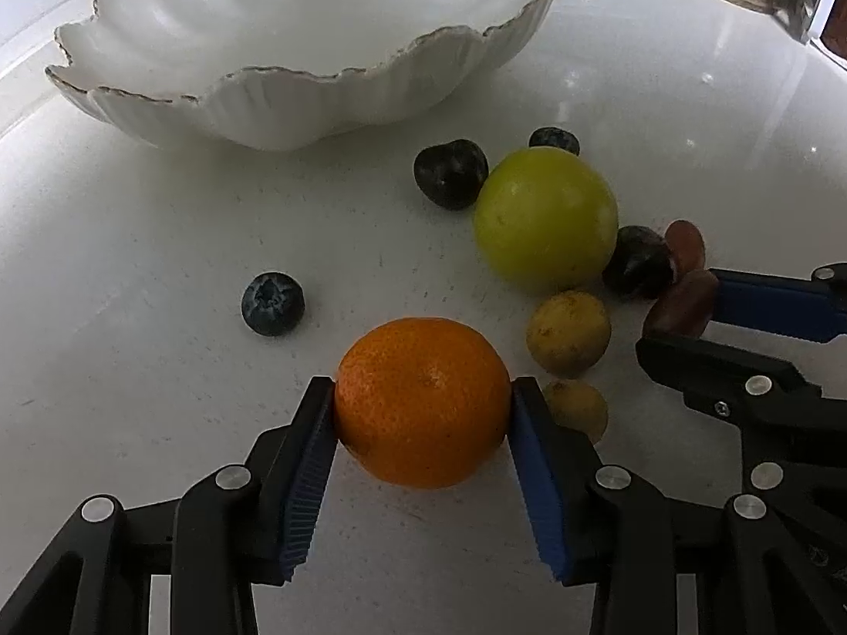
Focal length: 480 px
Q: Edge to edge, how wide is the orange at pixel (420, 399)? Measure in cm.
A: 4.2 centimetres
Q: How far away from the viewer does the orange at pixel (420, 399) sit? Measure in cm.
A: 10.2 centimetres
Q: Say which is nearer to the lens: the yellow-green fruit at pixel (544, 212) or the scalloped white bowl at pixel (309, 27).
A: the yellow-green fruit
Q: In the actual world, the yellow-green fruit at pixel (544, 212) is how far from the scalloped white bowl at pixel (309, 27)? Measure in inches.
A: 8.9 inches
